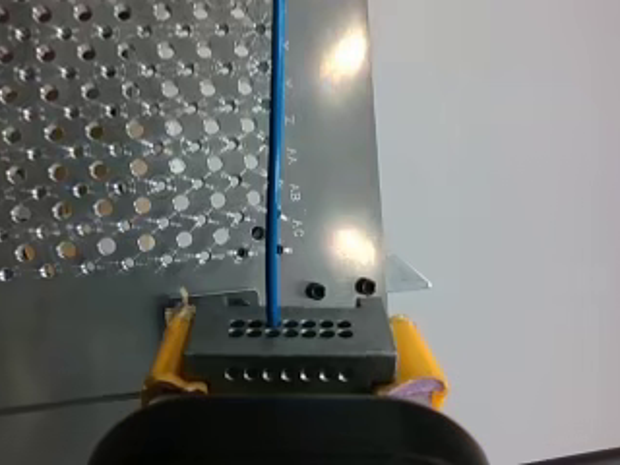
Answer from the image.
Out of the spot at (570, 216) and the spot at (355, 260), which one is the farther away? Answer in a sentence. -> That would be the spot at (570, 216).
Camera distance of the spot at (580, 20)? Tell me briefly. -> 36.8 centimeters or so.
Tell me the distance from the camera to the spot at (173, 92). Tell me briefly. -> Looks like 30.8 centimeters.
Between the spot at (531, 28) and the spot at (61, 185), which is nearer the lens? Answer in a sentence. -> Pretty sure it's the spot at (61, 185).
Please report the distance between the lens and the spot at (524, 287). Tell me briefly. -> 37.8 centimeters from the camera.
How far is the spot at (531, 28) located from the spot at (355, 260)? Tell me briefly. -> 17.7 centimeters or so.
How far does the spot at (570, 216) sit from the spot at (580, 20)? Tell me briefly. -> About 11.9 centimeters, straight-line.
